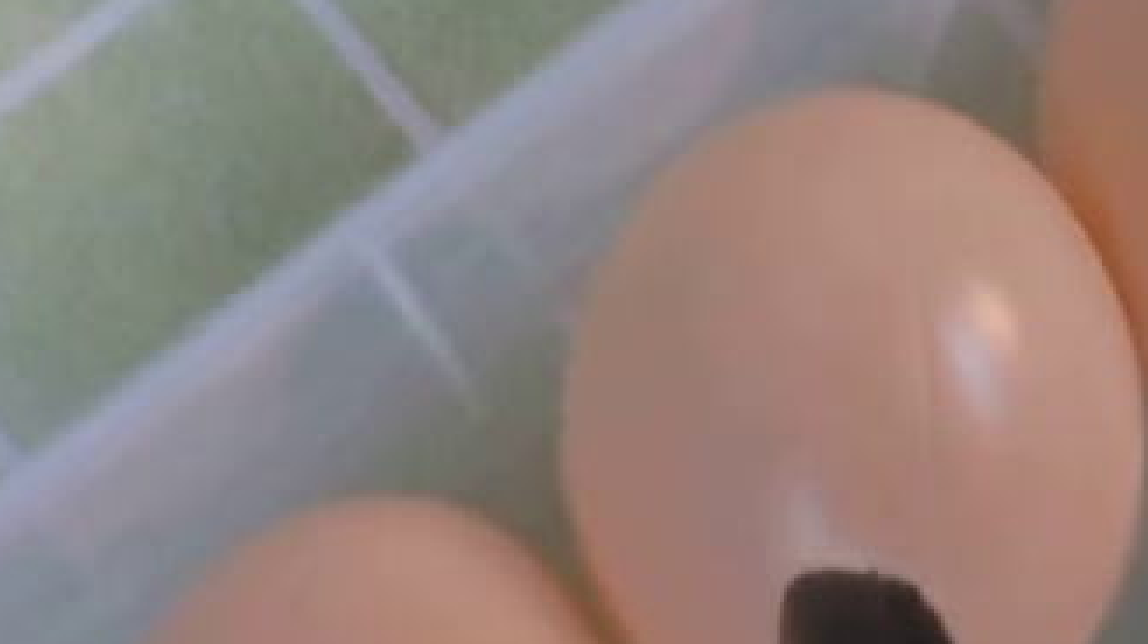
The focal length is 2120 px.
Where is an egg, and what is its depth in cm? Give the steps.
Pixel: (852, 407)
Opposite edges: (562, 438), (1141, 396)
Apparent size = sqrt((1141 - 562)**2 + (438 - 396)**2) = 581 px
Real size ~ 4.1 cm
Depth = focal length * real size / apparent size = 2120 * 4.1 / 581 = 15.0 cm
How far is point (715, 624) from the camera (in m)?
0.147
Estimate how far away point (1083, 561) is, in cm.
14.7
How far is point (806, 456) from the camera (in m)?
0.143
